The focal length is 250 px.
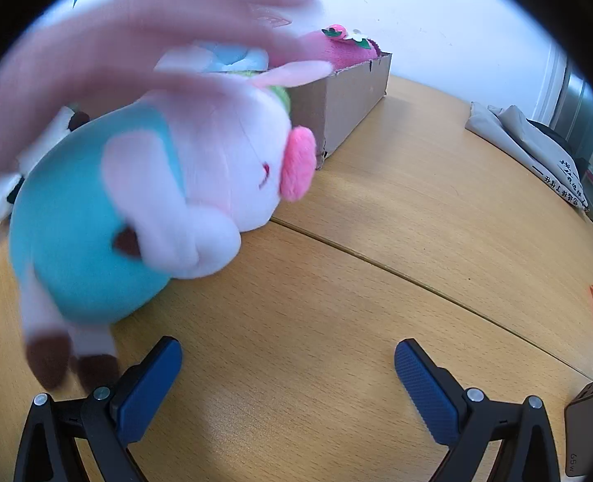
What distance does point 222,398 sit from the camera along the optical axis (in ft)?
0.305

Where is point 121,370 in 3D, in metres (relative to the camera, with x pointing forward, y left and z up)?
(0.095, 0.091, -0.065)

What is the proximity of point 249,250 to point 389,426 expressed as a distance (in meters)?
0.122

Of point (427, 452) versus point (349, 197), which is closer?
point (427, 452)

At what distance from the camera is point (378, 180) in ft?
0.670

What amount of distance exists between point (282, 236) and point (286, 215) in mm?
19

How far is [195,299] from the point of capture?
0.413 ft

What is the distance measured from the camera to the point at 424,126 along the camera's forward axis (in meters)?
0.317

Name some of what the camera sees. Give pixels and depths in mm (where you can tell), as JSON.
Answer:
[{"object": "black charger", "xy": [586, 429]}, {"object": "box", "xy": [347, 100], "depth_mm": 201}, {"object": "grey cloth bag", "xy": [532, 148]}]

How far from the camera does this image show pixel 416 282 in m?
0.138

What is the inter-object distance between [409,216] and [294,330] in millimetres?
121

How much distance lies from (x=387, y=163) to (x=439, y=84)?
685mm

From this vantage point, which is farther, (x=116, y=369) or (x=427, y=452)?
(x=116, y=369)

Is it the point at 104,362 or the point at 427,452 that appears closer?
the point at 427,452

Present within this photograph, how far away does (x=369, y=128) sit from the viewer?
0.929 ft

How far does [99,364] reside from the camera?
92 mm

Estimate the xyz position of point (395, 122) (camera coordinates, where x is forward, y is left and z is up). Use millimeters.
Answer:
(311, -139, 170)

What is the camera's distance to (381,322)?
0.397 ft
